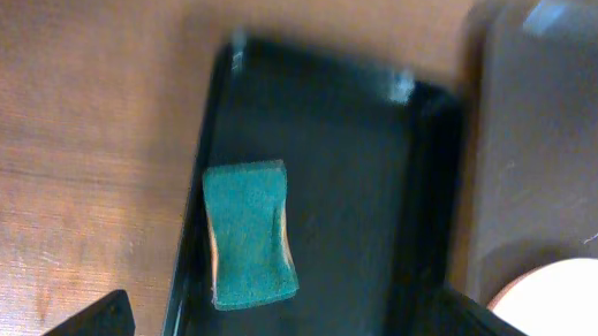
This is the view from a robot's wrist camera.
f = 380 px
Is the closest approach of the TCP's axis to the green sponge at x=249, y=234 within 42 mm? nope
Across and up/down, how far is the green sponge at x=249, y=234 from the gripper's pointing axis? Left 2.4 cm / down 7.6 cm.
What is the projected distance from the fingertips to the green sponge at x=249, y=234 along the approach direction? Approximately 14.2 cm.
